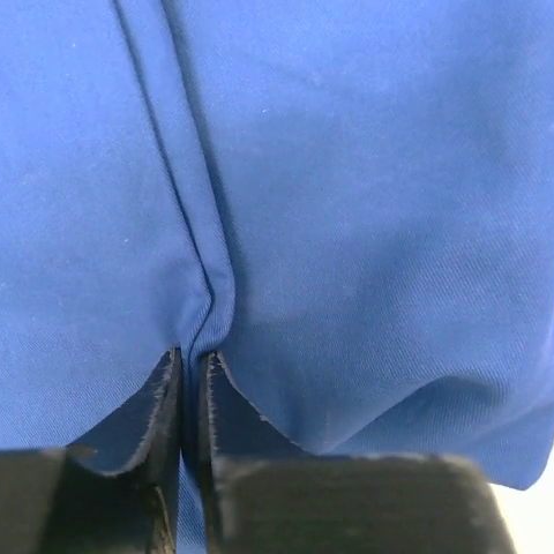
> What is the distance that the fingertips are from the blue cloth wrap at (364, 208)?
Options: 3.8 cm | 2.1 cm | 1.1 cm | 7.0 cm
7.0 cm
